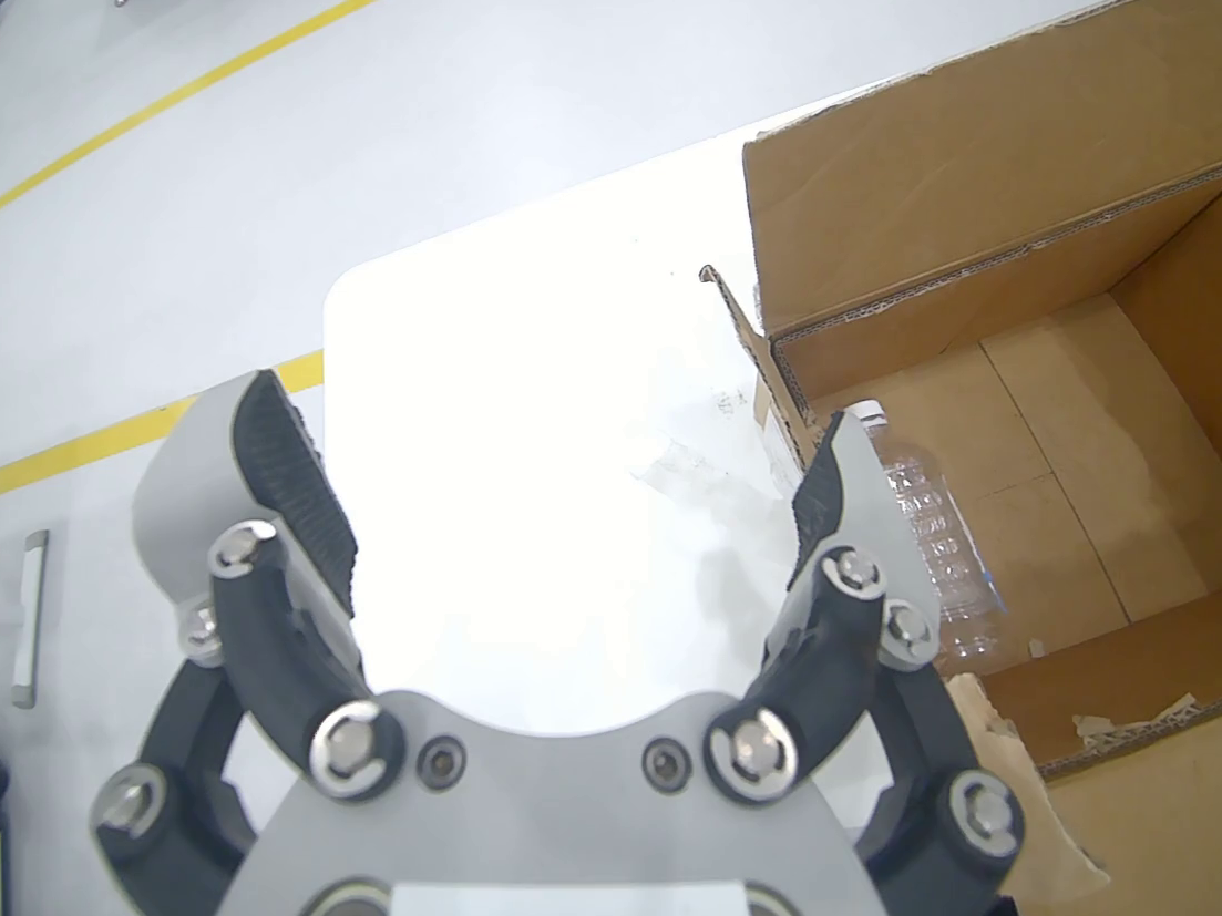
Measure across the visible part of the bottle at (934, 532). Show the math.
Actual span ~ 16.7 cm
Edge pixels: (901, 439), (983, 671)
Apparent span = sqrt((983 - 901)**2 + (671 - 439)**2) = 246 px
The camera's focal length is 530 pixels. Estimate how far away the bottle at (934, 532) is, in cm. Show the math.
Distance = focal length * actual span / apparent span = 530 * 16.7 / 246 = 36.0 cm
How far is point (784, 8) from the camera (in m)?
1.36
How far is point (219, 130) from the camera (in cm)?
186.6
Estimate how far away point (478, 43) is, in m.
1.63
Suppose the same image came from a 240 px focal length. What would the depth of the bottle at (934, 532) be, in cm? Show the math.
Distance = focal length * actual span / apparent span = 240 * 16.7 / 246 = 16.3 cm
